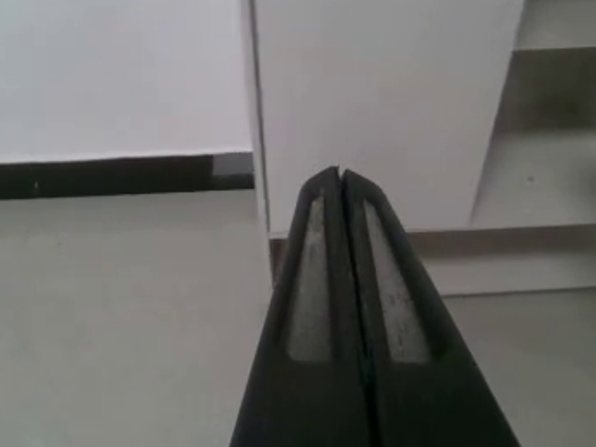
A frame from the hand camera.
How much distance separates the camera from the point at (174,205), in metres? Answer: 0.800 metres
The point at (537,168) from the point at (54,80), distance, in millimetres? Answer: 598 millimetres
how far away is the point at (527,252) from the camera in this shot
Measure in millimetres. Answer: 718 millimetres
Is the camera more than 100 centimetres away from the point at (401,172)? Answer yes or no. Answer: no
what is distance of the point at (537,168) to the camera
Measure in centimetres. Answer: 66.0 centimetres
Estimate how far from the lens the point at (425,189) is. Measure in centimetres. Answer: 56.1 centimetres
